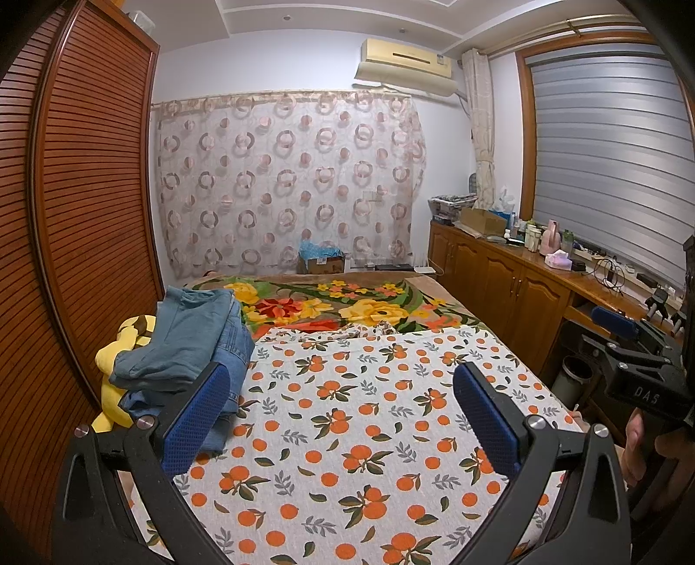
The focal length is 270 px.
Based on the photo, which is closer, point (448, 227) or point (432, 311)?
point (432, 311)

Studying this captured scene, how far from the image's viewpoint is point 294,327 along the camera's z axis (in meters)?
1.062

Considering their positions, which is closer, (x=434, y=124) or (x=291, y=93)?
(x=291, y=93)

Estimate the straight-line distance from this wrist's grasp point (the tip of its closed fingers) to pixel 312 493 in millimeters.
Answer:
228

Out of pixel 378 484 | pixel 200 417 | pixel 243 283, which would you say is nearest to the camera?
pixel 200 417

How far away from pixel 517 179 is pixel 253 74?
214.9 centimetres

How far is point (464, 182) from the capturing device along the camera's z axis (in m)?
2.080

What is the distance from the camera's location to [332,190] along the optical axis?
193.9cm

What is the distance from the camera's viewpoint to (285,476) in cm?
26.3

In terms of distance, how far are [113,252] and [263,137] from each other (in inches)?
55.18

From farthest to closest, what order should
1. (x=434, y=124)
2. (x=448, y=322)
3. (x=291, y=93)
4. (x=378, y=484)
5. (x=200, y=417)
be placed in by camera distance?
(x=434, y=124) → (x=291, y=93) → (x=448, y=322) → (x=378, y=484) → (x=200, y=417)

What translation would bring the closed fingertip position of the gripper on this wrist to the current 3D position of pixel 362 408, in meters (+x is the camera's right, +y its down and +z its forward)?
(0.033, 0.138, 0.242)

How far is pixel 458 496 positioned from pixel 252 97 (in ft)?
7.430

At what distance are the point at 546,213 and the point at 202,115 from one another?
259.5 cm

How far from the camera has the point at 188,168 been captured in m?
1.645

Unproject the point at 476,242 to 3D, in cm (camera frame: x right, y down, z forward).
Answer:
(95.0, -34.9, 167.6)

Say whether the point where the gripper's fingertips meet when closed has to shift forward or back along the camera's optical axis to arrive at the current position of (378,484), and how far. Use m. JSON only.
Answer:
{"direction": "forward", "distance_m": 0.124}

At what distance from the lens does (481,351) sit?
1.597ft

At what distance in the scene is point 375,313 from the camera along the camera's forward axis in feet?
3.859

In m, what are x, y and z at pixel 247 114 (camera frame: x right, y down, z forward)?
(-0.678, -1.310, 1.572)

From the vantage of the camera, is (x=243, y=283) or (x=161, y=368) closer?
(x=161, y=368)

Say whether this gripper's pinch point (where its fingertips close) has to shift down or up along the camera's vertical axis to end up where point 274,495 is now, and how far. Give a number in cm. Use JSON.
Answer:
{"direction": "down", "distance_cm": 19.7}

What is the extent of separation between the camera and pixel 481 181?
1.810m

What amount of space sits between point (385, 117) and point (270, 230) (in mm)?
1284

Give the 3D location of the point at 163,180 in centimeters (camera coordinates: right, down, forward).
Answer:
(-137.1, -87.1, 162.9)

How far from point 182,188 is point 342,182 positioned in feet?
4.097

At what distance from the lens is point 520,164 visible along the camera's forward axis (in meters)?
1.502
